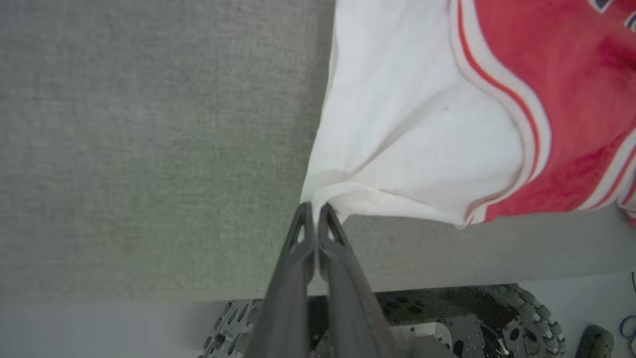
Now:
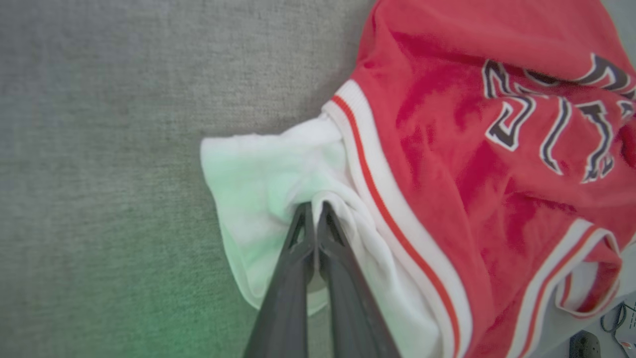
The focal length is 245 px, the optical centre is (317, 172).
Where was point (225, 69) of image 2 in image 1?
out of view
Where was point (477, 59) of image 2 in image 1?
out of view
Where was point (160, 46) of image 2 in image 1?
out of view
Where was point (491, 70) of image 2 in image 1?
out of view
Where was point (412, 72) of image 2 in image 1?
out of view
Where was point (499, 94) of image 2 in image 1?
out of view
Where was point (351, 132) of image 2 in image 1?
out of view
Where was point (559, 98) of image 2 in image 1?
out of view
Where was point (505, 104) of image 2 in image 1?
out of view
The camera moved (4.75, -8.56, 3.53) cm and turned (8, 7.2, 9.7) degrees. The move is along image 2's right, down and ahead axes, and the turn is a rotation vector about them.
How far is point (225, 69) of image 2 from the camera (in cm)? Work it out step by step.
Same point in image 1: out of view, so can't triangulate
Estimated depth ≈ 9.3 cm
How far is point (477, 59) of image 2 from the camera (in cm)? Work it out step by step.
Same point in image 1: out of view, so can't triangulate
Estimated depth ≈ 11.8 cm
